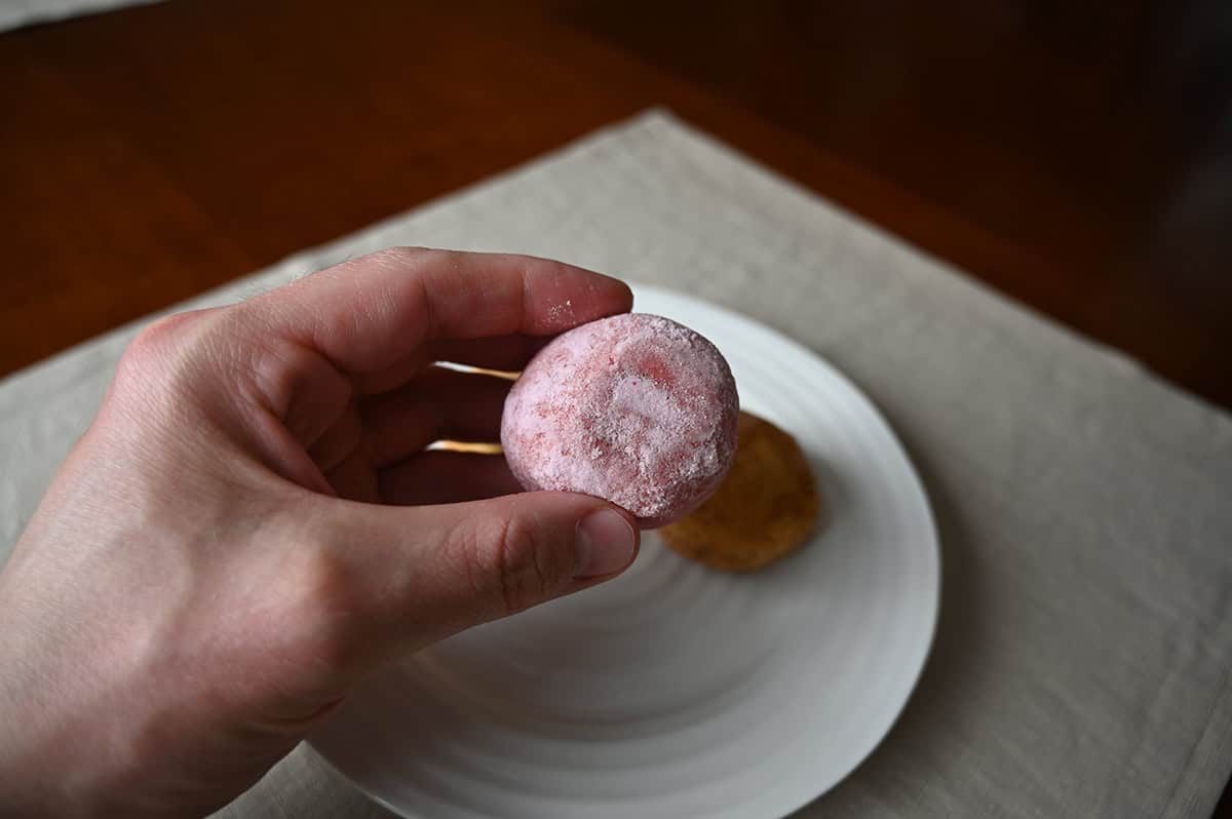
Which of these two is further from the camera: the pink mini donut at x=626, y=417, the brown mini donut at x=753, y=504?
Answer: brown mini donut
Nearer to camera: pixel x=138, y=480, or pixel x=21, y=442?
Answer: pixel x=138, y=480
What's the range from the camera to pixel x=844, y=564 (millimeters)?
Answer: 287
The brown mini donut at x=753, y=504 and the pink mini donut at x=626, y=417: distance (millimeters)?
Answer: 63
